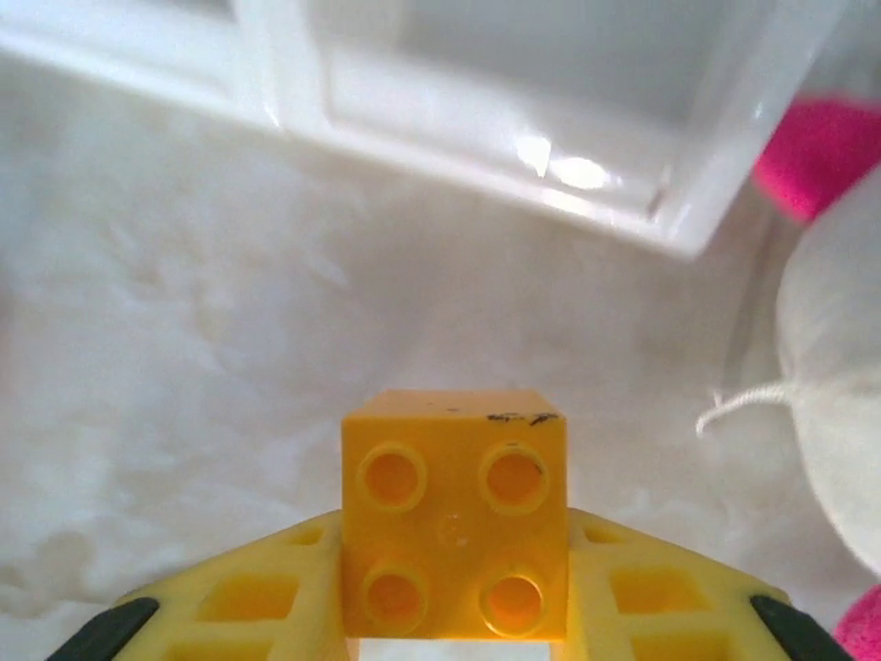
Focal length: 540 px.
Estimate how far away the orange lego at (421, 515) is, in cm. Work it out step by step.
Real size ≈ 3.0 cm
Opposite edges: (343, 515), (567, 515)
Apparent size = 567 − 343 = 224 px
Depth = focal length × real size / apparent size = 540 × 3.0 / 224 = 7.2 cm
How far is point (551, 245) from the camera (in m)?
0.17
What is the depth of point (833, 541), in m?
0.15
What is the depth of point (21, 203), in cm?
20.5
